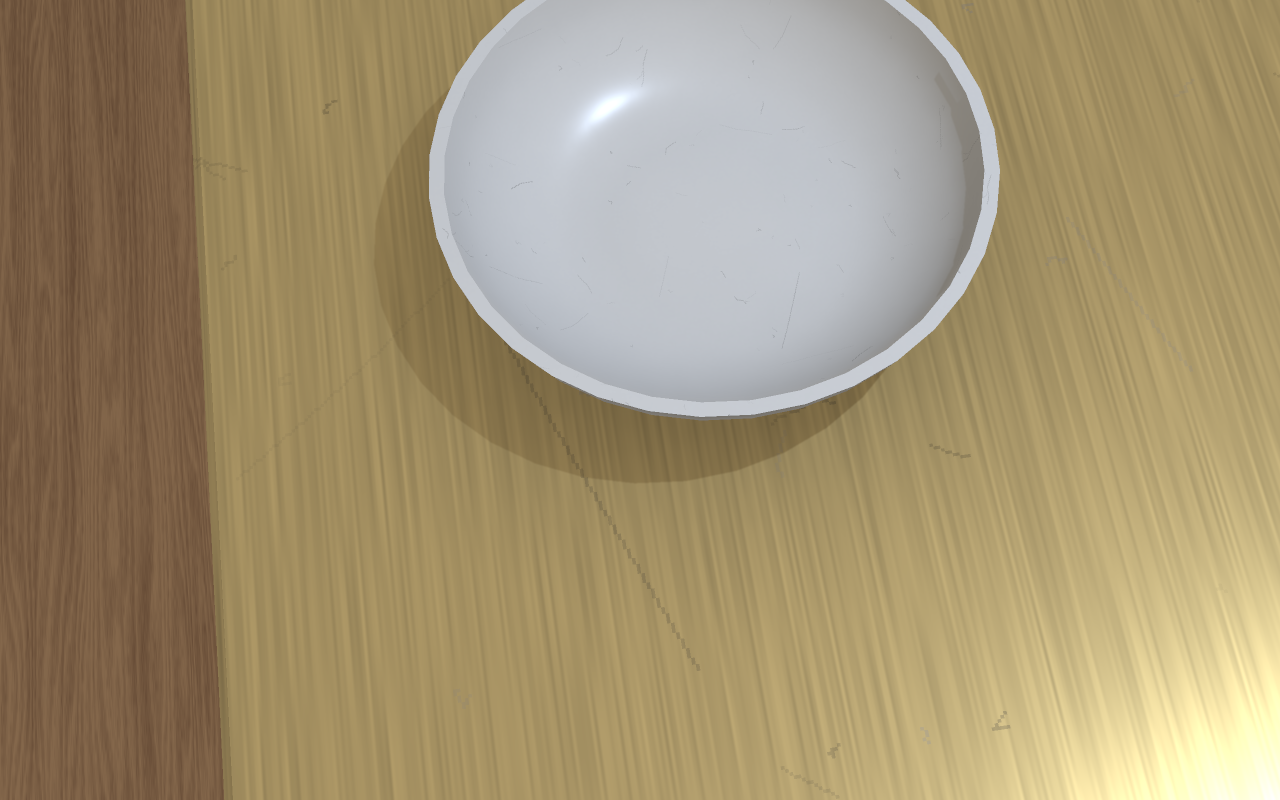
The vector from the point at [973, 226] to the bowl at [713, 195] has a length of 58 millimetres.
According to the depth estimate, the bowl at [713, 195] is 418 millimetres from the camera.
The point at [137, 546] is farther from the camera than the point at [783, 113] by 668 millimetres.
